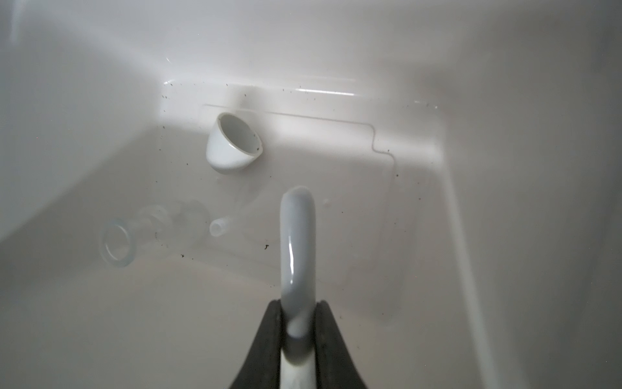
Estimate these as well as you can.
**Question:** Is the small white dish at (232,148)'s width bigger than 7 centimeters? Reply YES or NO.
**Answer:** NO

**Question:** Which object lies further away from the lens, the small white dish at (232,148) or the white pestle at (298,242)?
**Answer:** The small white dish is the farther one.

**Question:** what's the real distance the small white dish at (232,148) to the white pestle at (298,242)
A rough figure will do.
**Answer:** About 0.11 meters.

